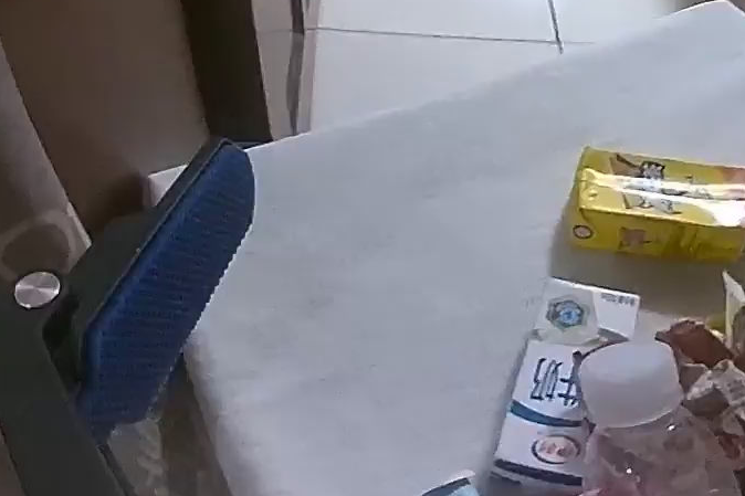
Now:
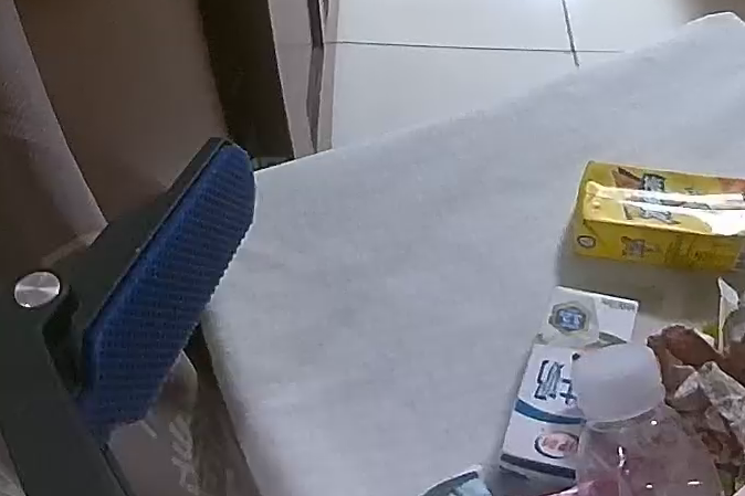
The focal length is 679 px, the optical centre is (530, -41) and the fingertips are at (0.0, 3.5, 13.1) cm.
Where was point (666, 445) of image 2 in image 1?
[679, 450]
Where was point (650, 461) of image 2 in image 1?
[661, 467]
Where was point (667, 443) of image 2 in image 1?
[680, 448]
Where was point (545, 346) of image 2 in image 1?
[541, 342]
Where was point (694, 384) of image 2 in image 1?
[708, 384]
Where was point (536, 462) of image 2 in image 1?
[533, 468]
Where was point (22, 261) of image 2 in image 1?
out of view
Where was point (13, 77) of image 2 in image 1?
out of view
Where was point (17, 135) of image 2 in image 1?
out of view
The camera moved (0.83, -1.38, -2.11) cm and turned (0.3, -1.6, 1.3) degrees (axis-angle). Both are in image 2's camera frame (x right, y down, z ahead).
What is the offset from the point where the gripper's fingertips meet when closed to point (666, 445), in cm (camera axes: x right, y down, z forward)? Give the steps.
Match in image 1: (679, 450)
Lens distortion: too large to triangulate
Depth ≈ 19.0 cm
Right of the camera ≈ 4.8 cm
Down from the camera ≈ 17.1 cm
Offset = (right, down, depth) - fingertips = (4.8, 17.1, 19.0) - (0.0, 3.5, 13.1) = (4.8, 13.6, 5.9) cm
Would closing now pinch that exact spot? no
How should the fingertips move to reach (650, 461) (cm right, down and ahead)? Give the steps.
Match in image 1: (661, 467)
Lens distortion: too large to triangulate
Depth ≈ 18.7 cm
Right of the camera ≈ 4.2 cm
Down from the camera ≈ 17.6 cm
Offset = (right, down, depth) - fingertips = (4.2, 17.6, 18.7) - (0.0, 3.5, 13.1) = (4.2, 14.1, 5.6) cm
Would closing now pinch that exact spot? no
